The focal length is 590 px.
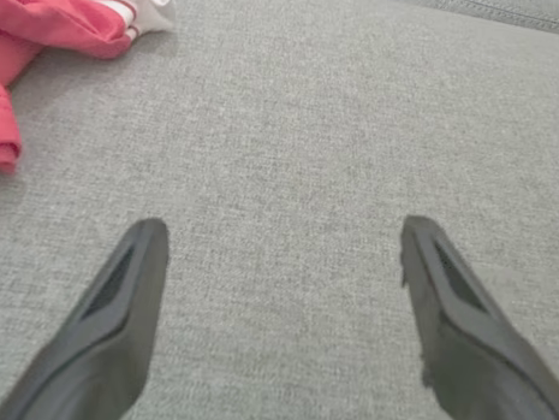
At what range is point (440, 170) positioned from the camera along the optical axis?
0.223 metres

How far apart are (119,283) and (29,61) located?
0.582 feet

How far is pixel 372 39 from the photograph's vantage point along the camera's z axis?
0.313 meters

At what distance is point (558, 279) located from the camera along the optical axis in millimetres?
190

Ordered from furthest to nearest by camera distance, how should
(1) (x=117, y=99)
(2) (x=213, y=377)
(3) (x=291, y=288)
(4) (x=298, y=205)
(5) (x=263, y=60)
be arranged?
(5) (x=263, y=60)
(1) (x=117, y=99)
(4) (x=298, y=205)
(3) (x=291, y=288)
(2) (x=213, y=377)

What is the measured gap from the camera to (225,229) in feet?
0.602

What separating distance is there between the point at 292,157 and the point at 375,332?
0.251 feet

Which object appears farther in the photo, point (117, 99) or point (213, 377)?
point (117, 99)

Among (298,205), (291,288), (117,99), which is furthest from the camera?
(117,99)

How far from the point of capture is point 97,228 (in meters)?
0.175

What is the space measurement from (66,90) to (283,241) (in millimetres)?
107

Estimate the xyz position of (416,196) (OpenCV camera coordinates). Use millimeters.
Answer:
(49, -5, 210)

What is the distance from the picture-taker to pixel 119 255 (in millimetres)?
95

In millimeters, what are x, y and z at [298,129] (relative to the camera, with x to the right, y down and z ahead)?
(8, -32, 230)

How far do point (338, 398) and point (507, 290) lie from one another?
6.9 cm

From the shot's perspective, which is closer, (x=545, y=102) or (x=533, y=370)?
(x=533, y=370)

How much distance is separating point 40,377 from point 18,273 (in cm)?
9.5

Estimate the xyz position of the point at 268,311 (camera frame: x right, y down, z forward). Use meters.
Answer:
(-0.003, 0.028, 0.164)

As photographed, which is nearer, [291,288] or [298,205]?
[291,288]

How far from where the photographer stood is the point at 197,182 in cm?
19.7

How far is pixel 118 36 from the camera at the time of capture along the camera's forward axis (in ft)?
0.788

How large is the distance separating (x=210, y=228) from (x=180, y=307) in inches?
1.20

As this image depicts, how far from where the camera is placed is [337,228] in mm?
191
